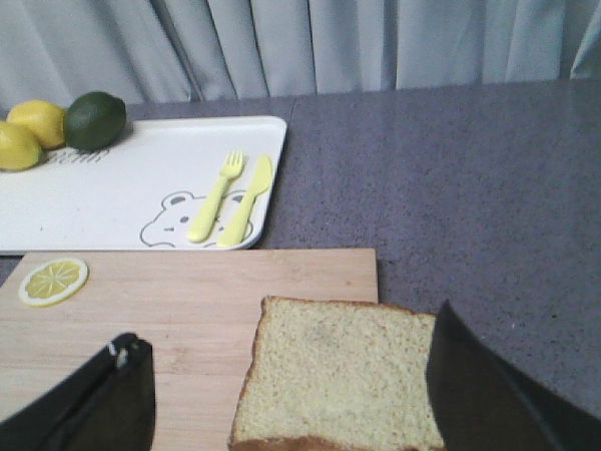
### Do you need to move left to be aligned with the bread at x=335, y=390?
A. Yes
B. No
B

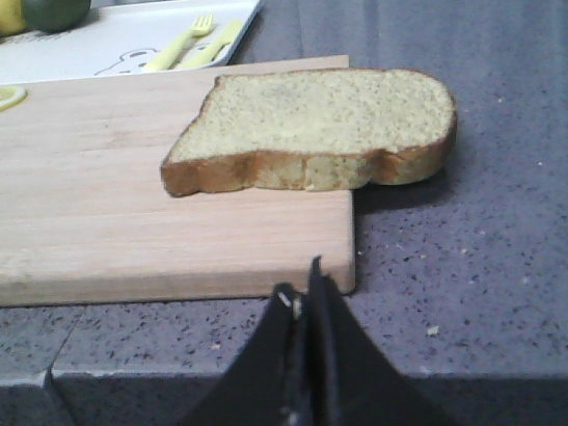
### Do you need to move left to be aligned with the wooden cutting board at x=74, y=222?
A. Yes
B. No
A

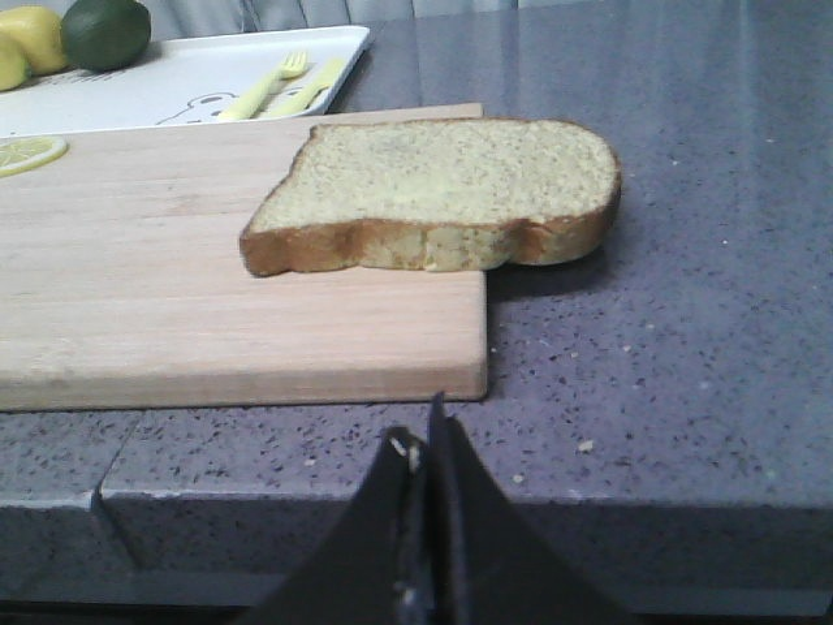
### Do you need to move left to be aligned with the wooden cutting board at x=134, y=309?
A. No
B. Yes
B

